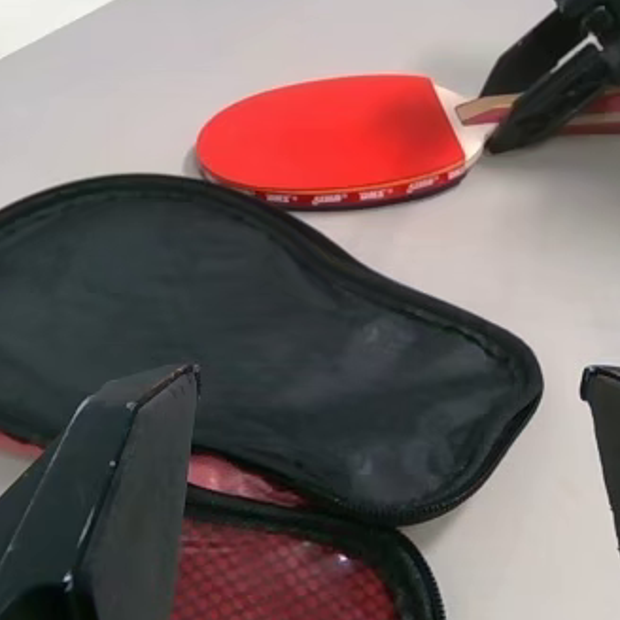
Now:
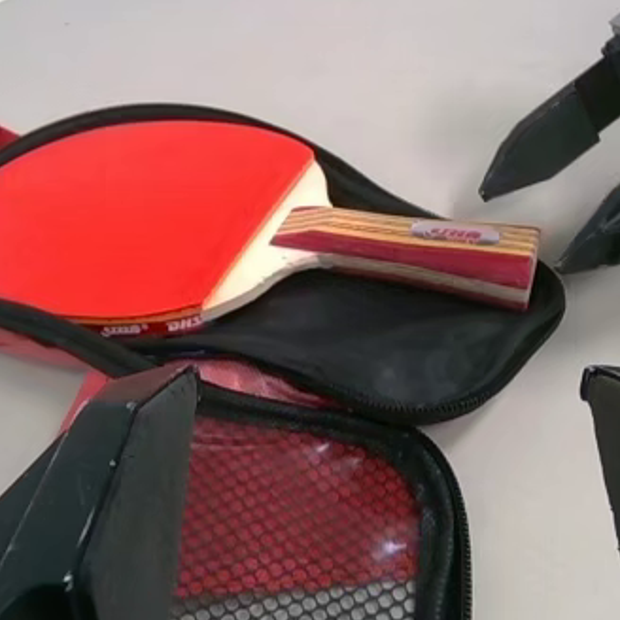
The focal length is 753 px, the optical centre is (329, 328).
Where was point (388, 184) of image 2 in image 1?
[362, 258]
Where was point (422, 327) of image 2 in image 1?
[400, 417]
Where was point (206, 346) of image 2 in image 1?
hidden
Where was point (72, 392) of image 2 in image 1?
hidden
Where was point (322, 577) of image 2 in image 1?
out of view
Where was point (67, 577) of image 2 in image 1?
on the gripper
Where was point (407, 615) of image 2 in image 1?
out of view
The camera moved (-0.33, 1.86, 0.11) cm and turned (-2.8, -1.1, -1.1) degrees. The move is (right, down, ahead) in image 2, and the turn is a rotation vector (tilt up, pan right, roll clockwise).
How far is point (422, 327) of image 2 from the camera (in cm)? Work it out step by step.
In image 1: (400, 417)
Lens distortion: small
Without the rotation = (400, 417) rotated by (2.8, 1.1, 1.1) degrees = (413, 381)
Disparity in y = 381 - 327 = 54 px
Pixels from centre = 381 - 328 = 53 px
Depth = (focal length × move down - pixels from centre × move ahead) / disparity = (753 × 1.86 - 53 × 0.11) / 54 = (1400.58 - 5.83) / 54 = 1394.75 / 54 = 25.8 cm
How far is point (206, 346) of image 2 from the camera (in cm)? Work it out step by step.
In image 1: hidden, so can't triangulate
Depth ≈ 24.8 cm
